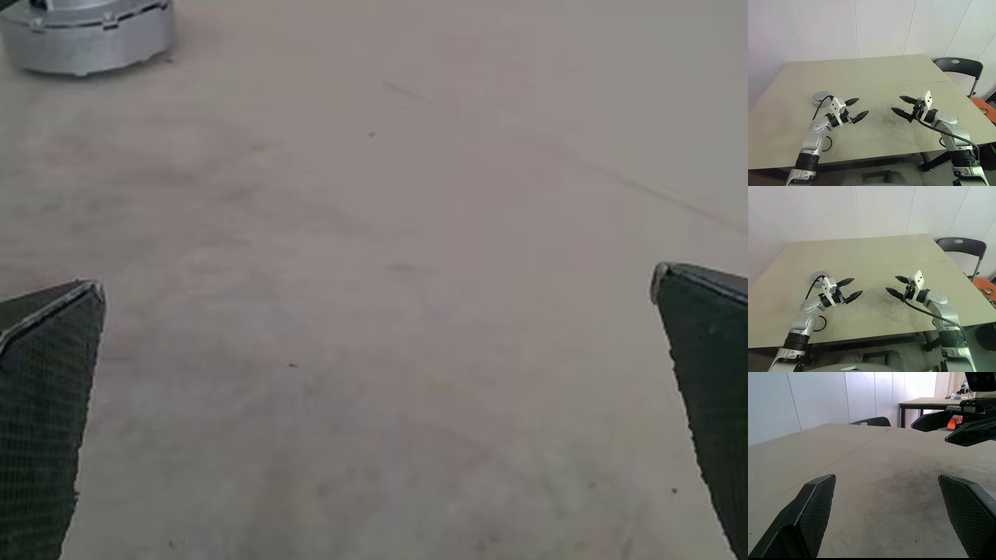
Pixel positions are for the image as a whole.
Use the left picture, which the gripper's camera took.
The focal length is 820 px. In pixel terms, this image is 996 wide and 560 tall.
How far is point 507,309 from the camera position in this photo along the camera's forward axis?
0.242m

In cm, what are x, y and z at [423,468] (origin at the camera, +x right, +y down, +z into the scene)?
(1.1, 4.4, 19.4)

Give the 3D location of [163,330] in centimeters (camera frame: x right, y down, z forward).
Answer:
(-6.0, 1.4, 22.9)

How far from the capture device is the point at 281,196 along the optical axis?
28.5cm

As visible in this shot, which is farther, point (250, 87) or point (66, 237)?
point (250, 87)

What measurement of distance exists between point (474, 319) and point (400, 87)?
15.8 cm

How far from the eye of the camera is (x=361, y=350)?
0.226 meters

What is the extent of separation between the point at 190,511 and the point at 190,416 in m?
0.029

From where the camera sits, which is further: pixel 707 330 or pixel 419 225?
pixel 419 225

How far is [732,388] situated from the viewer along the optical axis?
8.7 cm

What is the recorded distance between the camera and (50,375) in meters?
0.083

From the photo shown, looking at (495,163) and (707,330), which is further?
(495,163)

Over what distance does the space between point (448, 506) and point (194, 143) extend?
18.9cm

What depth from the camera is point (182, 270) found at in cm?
25.0

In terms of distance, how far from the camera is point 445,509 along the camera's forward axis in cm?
18.5

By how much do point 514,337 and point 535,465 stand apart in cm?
4.7

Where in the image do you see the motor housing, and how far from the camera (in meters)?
(89, 19), 0.345 meters

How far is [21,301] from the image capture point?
90 millimetres
